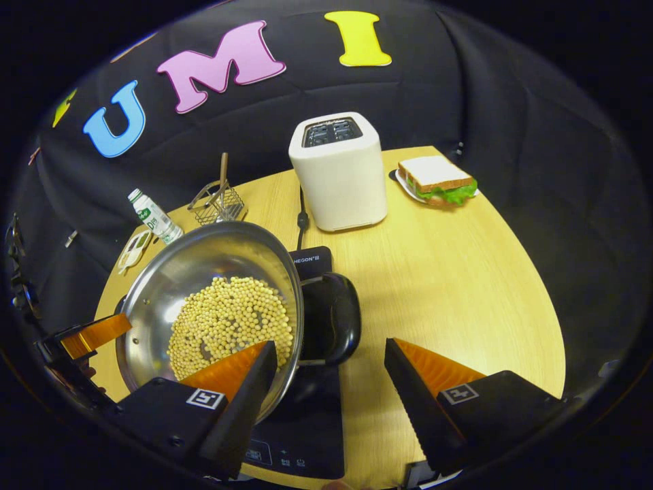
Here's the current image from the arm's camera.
Please tell me the depth of the white toaster @ (x=337, y=173) as seen from the camera. Tell me briefly.
Around 0.280 m.
How far is the spot at (x=498, y=149) located from the spot at (x=481, y=305)? Tell me briefly.
My estimate is 0.703 m.
camera to the spot at (x=198, y=189) distance pls
Tell me briefly.
The depth is 0.746 m.
Which one is farther, camera-wise: the round wooden worktop @ (x=448, y=273) or the induction cooktop @ (x=307, y=408)? Tell me briefly.
The round wooden worktop is further.
How far are the bottle @ (x=153, y=216) and the spot at (x=405, y=347) from each other? Tell me briefly.
It's about 0.623 m.
Is the sandwich @ (x=437, y=180) at less than 0.2 m from the camera? Write 1 for yes and 0 for no.
0
